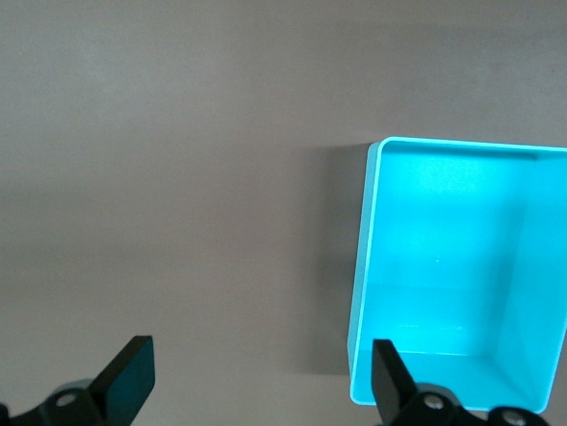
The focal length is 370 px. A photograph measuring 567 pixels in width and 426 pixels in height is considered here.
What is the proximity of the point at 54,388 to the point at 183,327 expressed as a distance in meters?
0.233

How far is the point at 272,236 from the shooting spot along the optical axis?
1.675 feet

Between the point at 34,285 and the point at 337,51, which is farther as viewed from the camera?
the point at 34,285

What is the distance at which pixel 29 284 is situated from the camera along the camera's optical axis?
537 millimetres

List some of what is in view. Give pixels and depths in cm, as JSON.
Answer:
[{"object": "turquoise bin", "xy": [462, 267], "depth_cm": 51.3}]

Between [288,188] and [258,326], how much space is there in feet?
0.680

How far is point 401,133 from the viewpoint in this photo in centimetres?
47.4

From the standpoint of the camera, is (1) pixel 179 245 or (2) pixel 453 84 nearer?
(2) pixel 453 84

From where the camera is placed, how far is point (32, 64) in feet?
1.533

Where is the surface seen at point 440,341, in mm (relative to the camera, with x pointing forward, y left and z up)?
(539, -230, -188)

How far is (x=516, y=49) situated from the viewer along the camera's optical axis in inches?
17.59

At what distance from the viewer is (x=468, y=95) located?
46.1 cm

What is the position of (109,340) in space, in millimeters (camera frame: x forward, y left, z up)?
(555, 258, -189)

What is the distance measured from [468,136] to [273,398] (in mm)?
470

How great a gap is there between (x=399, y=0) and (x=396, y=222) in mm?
274

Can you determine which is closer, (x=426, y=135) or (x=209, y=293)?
(x=426, y=135)

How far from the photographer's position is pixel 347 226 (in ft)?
1.654

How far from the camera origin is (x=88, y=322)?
1.799ft
